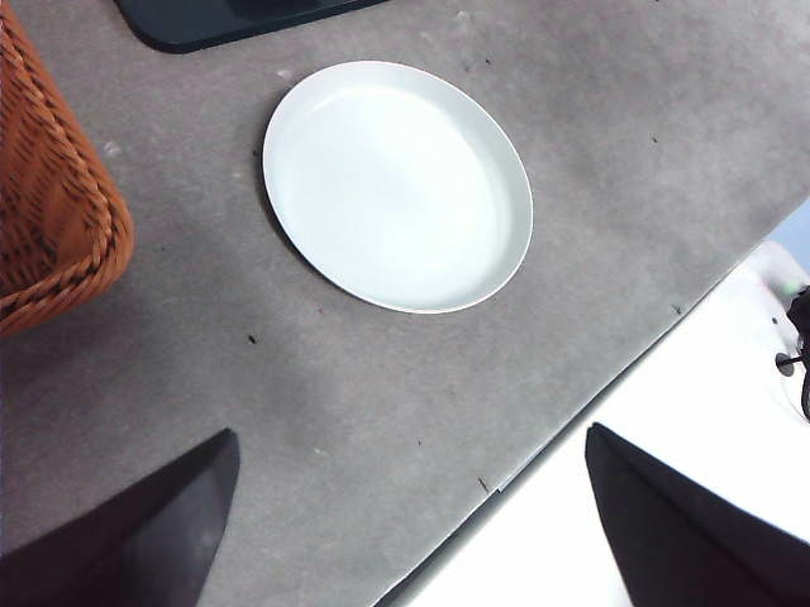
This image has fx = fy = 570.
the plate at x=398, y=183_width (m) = 0.189
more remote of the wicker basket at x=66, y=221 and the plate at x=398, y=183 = plate
